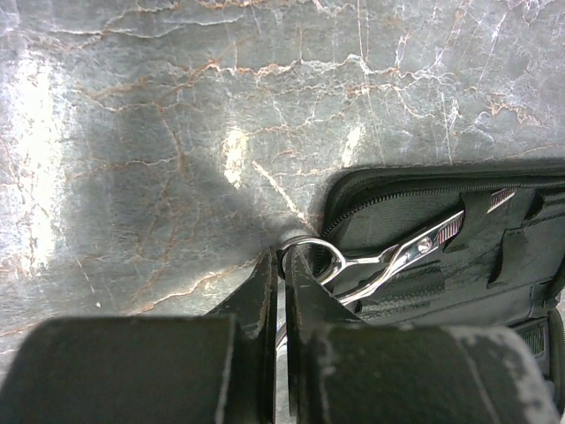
From where the camera stands, is the point at (110, 314) or the point at (491, 173) closer? -> point at (110, 314)
I'd like to know which is nearer the camera: the point at (365, 177) or the point at (43, 139). -> point at (43, 139)
Could you estimate how far the point at (312, 317) is from the camera in mm? Leave out the unit. -> 78
